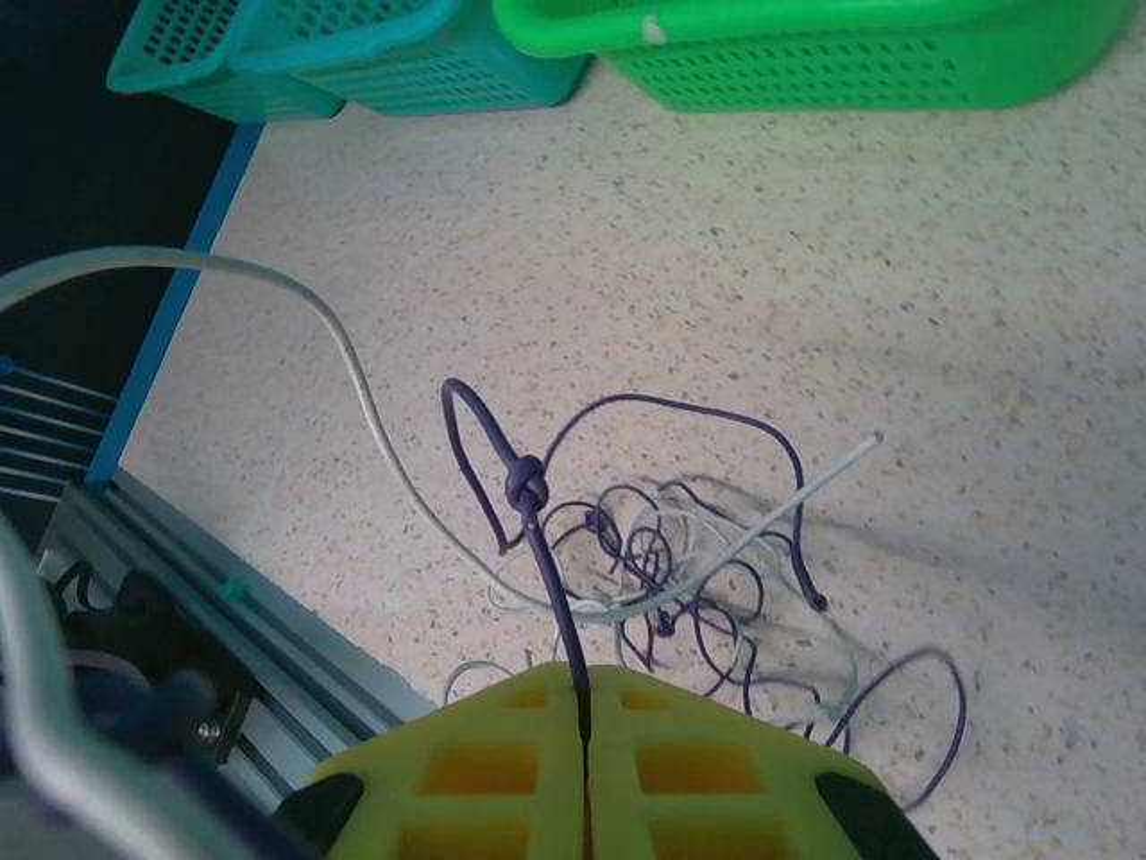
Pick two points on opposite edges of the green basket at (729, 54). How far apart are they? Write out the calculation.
Physical size ≈ 20.4 cm
Edge pixels: (534, 55), (1102, 55)
Size in pixels = 1102 - 534 = 568 px
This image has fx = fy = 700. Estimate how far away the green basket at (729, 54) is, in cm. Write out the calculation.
Distance = focal length × physical size / size in pixels = 700 × 20.4 / 568 = 25.1 cm
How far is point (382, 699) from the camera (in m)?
0.358
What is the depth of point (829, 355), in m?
0.273
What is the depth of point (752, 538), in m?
0.270
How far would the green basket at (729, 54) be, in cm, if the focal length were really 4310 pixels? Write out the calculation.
Distance = focal length × physical size / size in pixels = 4310 × 20.4 / 568 = 154.8 cm
